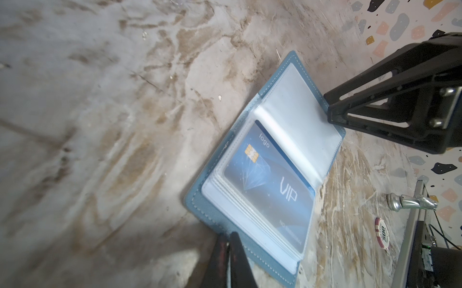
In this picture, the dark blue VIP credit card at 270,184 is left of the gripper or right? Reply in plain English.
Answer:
The dark blue VIP credit card at 270,184? right.
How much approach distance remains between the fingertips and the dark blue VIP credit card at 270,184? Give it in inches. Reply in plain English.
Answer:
1.3 inches ahead.
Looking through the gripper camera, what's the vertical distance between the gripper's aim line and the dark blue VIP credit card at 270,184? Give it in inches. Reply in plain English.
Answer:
Around 0.6 inches up, I think.
